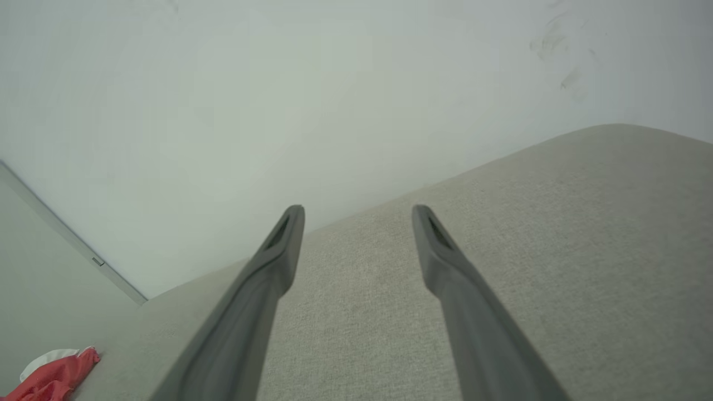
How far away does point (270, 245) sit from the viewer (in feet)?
0.29

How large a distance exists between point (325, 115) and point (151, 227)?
2.102 feet

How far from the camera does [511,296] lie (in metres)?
0.23

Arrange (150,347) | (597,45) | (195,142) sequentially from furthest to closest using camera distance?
(195,142) > (597,45) > (150,347)

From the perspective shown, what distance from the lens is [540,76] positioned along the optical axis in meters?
0.54

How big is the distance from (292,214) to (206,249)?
855 mm

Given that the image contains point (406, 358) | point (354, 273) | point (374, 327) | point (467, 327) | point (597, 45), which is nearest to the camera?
point (467, 327)

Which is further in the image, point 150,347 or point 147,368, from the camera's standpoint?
point 150,347

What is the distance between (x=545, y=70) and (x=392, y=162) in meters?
0.36

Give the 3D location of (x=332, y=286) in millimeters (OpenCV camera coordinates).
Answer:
(-28, 111, 337)

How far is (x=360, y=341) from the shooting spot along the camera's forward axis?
0.25m

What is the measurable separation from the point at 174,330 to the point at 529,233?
52.7 cm

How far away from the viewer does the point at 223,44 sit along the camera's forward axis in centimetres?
56.2

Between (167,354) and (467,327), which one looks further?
(167,354)

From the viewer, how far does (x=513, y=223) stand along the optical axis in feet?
0.96

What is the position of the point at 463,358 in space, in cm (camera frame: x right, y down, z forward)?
(2.6, 3.8, 6.3)

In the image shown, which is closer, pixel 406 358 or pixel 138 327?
pixel 406 358

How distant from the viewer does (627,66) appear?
511 millimetres

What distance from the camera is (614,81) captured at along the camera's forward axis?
52.5cm

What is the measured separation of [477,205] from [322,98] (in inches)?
16.04

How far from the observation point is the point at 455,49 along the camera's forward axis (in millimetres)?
532

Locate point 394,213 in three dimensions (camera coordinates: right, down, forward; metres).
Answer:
(0.063, 0.026, 0.429)
